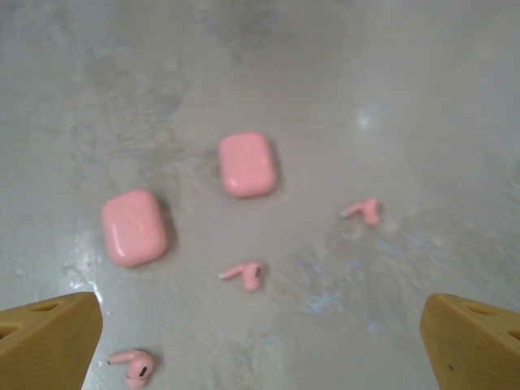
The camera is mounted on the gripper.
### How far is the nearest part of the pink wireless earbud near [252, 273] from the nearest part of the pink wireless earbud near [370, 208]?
About 0.082 meters.

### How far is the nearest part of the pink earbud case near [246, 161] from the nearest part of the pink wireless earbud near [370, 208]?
About 0.061 meters.

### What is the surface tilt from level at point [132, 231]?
About 5 deg.

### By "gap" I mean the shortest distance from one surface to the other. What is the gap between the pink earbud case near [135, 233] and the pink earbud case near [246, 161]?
About 0.055 meters.

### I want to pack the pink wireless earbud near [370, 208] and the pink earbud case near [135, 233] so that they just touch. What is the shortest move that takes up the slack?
About 0.144 meters.

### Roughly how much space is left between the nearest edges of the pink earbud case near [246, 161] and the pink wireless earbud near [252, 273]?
About 0.054 meters.

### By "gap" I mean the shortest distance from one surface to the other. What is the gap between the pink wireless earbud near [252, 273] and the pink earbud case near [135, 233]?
About 0.047 meters.

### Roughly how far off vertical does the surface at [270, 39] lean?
About 90 deg.

